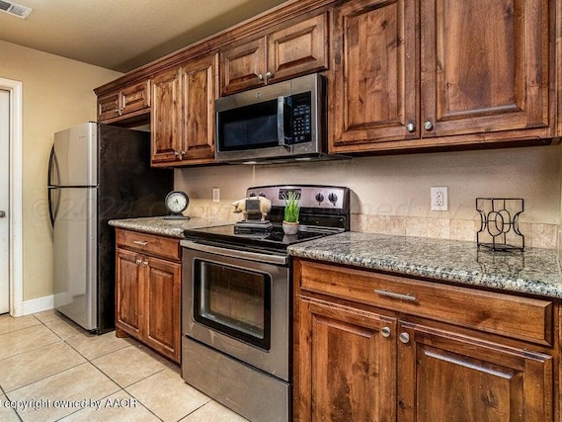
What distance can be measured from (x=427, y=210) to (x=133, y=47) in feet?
9.31

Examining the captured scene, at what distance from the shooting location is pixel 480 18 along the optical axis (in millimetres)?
1304

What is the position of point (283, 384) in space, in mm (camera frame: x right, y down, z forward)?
(14, 789, 1510)

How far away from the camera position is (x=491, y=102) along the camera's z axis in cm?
129

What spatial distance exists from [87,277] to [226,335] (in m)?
1.53

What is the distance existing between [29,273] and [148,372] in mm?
1814

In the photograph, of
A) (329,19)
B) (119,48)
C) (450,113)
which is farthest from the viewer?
(119,48)

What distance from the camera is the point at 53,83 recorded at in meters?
3.16

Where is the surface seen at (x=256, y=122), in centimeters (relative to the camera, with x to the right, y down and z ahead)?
(-15, -53, 198)

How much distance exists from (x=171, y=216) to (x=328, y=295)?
5.88 ft

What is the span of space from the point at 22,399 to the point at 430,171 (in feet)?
8.28

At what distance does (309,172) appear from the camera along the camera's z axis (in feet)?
7.12

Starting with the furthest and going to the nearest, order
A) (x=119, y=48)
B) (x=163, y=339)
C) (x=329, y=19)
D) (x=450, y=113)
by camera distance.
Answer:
(x=119, y=48), (x=163, y=339), (x=329, y=19), (x=450, y=113)

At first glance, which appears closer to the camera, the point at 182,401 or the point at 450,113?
the point at 450,113

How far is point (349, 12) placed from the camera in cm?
164

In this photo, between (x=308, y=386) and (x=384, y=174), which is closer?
(x=308, y=386)

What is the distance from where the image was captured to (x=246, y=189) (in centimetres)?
255

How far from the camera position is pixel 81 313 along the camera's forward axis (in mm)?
2674

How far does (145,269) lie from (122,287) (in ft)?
1.21

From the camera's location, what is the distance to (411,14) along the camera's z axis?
1.45 metres

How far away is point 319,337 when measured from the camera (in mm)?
1415

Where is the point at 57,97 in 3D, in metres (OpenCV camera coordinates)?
(-2.13, -1.09, 3.18)

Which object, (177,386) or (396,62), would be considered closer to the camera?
(396,62)
